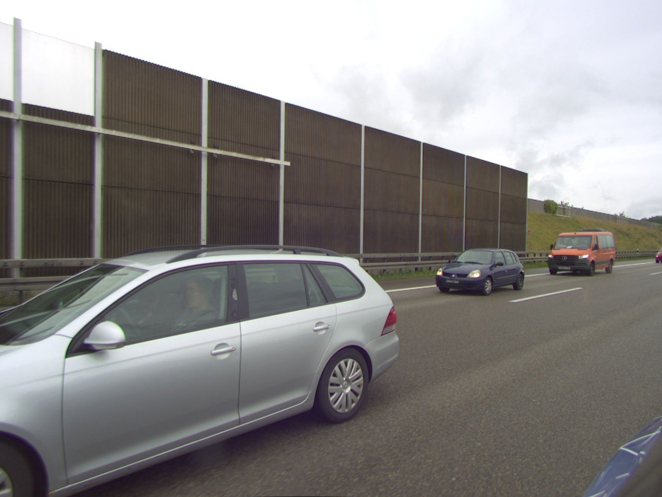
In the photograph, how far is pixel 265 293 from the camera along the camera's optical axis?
478cm

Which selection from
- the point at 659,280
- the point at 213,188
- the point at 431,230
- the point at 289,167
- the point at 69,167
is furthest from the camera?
the point at 431,230

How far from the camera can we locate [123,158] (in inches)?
489

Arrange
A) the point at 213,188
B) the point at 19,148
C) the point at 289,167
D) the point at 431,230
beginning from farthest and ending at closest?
the point at 431,230 → the point at 289,167 → the point at 213,188 → the point at 19,148

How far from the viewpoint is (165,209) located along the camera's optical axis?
13383mm

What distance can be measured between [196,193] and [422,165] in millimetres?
13915

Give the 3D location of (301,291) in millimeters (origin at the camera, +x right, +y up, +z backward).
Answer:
(-325, -455, -4509)

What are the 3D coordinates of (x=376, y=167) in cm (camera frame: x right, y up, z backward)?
(227, 392, -2087)

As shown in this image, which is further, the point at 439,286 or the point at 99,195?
the point at 439,286

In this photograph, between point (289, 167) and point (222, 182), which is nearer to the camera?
point (222, 182)

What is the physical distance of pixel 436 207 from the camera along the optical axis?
24.7 metres

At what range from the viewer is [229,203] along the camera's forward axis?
1511 cm

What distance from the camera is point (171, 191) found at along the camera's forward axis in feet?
44.2

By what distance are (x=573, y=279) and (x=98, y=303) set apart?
1946cm

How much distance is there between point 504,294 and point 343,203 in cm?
861

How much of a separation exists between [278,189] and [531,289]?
9.91 m

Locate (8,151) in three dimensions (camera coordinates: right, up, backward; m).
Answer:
(-8.60, 2.49, -10.37)

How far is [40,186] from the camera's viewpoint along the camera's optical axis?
1089 cm

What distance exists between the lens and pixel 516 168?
105 feet

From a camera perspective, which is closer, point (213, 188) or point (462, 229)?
point (213, 188)

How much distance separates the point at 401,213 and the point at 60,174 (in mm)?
16084

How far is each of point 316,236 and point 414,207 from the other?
7529 millimetres

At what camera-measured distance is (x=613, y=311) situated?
31.3 feet
